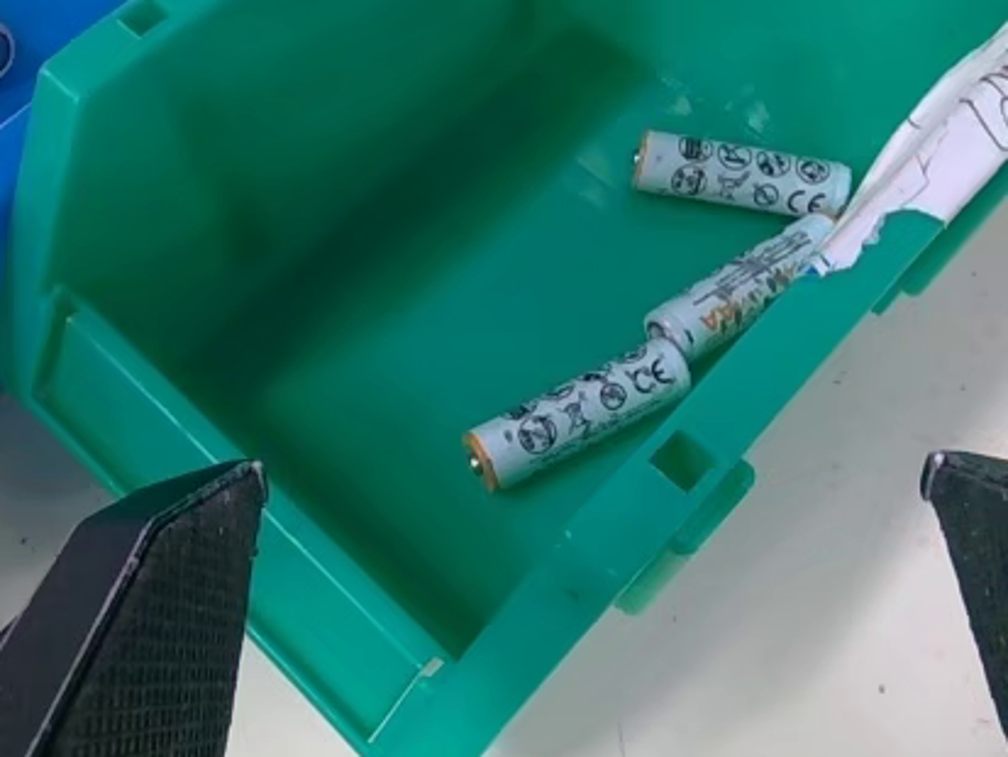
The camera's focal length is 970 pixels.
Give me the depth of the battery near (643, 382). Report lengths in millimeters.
209 mm.
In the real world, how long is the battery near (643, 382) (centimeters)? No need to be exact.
5 cm.
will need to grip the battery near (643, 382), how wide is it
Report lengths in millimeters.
14 mm.
